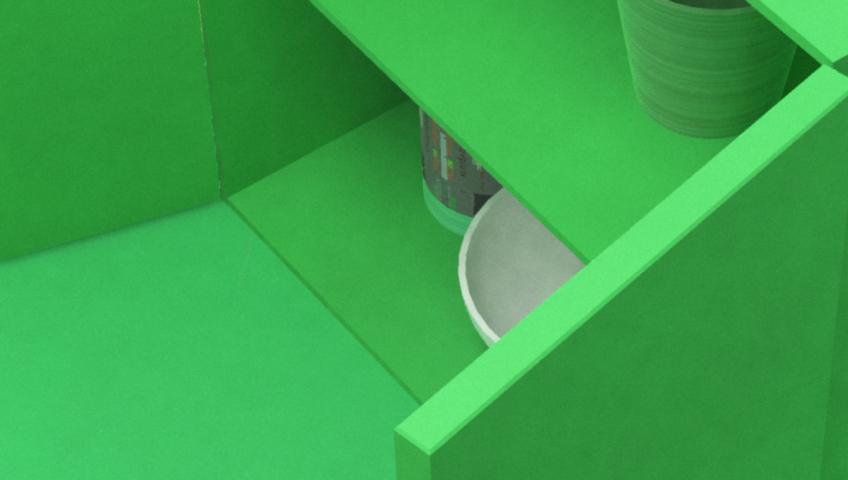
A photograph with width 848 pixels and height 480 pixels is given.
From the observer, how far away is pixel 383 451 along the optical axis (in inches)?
55.09

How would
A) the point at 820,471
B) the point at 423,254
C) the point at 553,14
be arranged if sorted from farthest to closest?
1. the point at 423,254
2. the point at 553,14
3. the point at 820,471

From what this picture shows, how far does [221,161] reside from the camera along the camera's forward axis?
1479 millimetres

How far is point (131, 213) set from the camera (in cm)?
148.5

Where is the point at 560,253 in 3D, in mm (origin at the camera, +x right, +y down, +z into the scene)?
(62, 6, 1451)

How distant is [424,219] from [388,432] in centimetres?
12.4

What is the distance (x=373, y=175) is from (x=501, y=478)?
585mm

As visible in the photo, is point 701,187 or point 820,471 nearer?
point 701,187

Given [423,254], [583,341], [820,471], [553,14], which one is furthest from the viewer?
[423,254]

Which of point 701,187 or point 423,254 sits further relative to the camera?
point 423,254

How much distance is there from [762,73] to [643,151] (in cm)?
5.8

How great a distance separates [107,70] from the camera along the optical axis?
1415 mm

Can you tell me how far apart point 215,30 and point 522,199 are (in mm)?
248

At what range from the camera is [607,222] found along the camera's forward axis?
121.1cm

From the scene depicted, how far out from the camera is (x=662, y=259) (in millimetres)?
936

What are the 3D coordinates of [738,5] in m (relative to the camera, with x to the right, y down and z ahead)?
(0.125, -0.093, 1.261)

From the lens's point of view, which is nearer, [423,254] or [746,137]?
[746,137]

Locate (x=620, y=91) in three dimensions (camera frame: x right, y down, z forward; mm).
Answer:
(78, -59, 1258)

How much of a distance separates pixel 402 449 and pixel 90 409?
1.780 ft

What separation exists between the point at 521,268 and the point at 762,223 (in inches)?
18.44

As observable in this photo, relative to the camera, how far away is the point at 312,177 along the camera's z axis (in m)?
1.505

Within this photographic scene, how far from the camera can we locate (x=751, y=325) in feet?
3.316

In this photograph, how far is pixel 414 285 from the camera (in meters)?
1.457
